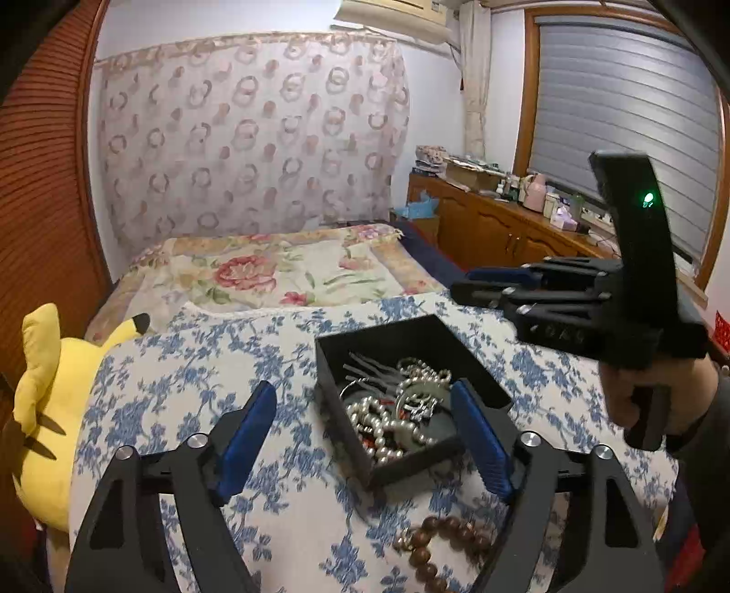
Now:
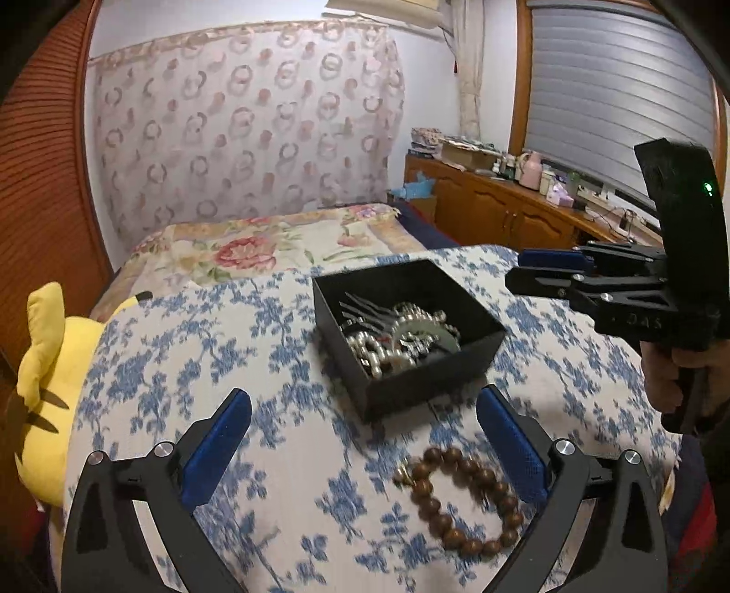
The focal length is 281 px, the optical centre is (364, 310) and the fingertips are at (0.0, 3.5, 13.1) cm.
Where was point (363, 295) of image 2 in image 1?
[366, 353]
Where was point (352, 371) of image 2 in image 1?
[354, 440]
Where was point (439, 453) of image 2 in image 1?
[438, 521]
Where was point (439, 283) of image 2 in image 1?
[444, 338]
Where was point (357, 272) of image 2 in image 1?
[361, 330]
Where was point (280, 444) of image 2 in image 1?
[284, 510]
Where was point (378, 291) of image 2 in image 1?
[382, 345]
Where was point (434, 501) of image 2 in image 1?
[431, 567]
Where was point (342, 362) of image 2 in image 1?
[344, 429]
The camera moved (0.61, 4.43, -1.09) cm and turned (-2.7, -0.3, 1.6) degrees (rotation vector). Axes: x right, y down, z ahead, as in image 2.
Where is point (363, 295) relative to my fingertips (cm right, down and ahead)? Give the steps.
Same point in image 1: (366, 353)
Lens distortion: small
Without the rotation = (366, 353) rotated by (2.7, 0.3, -1.6) degrees = (368, 339)
Parallax in y = 339 - 295 = 44 px
Pixels from centre = 339 - 310 = 29 px
Depth = (focal length * move down - pixels from centre * move ahead) / parallax = (281 * 4.43 - 29 * (-1.09)) / 44 = (1244.83 - (-31.61)) / 44 = 1276.44 / 44 = 29.0 cm
Right of the camera = (x - centre x) * depth / focal length = (363 - 364) * 29.0 / 281 = -0.1 cm
Down from the camera = (y - centre y) * depth / focal length = (295 - 310) * 29.0 / 281 = -1.5 cm
From the fingertips = (right, down, depth) - fingertips = (-0.1, -1.5, 29.0) - (0.0, 3.5, 13.1) = (-0.1, -5.0, 15.9) cm
Is that point where the fingertips would close? no
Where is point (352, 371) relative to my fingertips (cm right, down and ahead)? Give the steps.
Same point in image 1: (354, 440)
Lens distortion: too large to triangulate
Estimated depth ~ 19.4 cm
Right of the camera = (x - centre x) * depth / focal length = (352 - 364) * 19.4 / 281 = -0.8 cm
Down from the camera = (y - centre y) * depth / focal length = (371 - 310) * 19.4 / 281 = 4.2 cm
From the fingertips = (right, down, depth) - fingertips = (-0.8, 4.2, 19.4) - (0.0, 3.5, 13.1) = (-0.8, 0.7, 6.3) cm
Is that point where the fingertips would close? no
